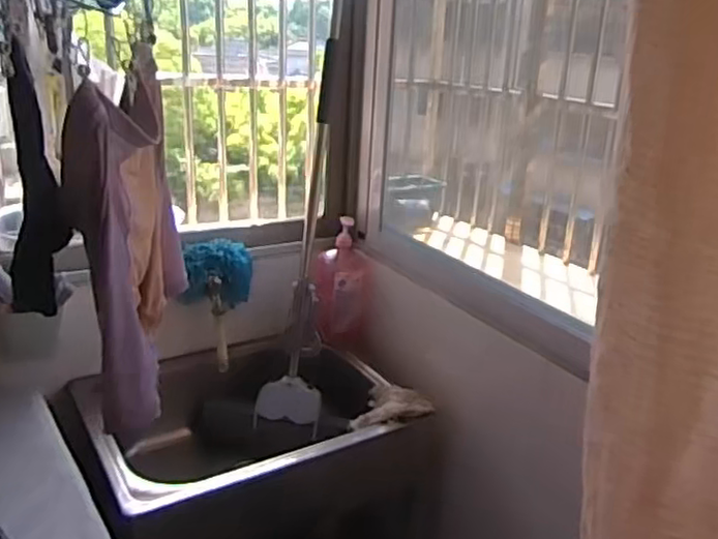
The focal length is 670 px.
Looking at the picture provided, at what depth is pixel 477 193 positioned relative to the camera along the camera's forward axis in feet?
7.471

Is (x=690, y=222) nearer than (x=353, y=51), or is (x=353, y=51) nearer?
(x=690, y=222)

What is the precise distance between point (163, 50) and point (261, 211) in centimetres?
54.4

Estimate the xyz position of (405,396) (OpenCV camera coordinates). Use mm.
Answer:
(94, 255, 1349)

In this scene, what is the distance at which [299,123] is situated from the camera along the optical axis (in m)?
2.152

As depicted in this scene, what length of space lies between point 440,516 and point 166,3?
4.776 ft

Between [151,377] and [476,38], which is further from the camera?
[476,38]

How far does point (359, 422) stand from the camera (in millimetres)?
1281

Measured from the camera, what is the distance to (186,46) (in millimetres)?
1864

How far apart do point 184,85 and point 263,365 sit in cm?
90.1

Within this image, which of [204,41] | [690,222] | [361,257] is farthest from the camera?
[204,41]

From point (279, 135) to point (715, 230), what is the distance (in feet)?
6.078

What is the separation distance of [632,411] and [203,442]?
1.229 metres

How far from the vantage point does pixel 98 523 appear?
0.902 m

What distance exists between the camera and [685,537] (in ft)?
1.160

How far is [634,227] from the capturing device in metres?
0.322

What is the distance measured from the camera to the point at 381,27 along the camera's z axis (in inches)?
54.33

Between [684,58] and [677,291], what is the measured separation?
11.2 centimetres

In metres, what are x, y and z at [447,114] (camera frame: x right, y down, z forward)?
(0.308, -0.537, 2.306)

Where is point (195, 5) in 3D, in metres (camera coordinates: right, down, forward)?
(-0.446, -0.721, 1.850)

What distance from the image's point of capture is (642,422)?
13.31 inches

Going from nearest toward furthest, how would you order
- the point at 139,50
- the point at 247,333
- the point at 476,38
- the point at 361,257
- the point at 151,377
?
the point at 151,377, the point at 139,50, the point at 247,333, the point at 361,257, the point at 476,38

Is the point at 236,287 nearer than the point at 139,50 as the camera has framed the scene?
No
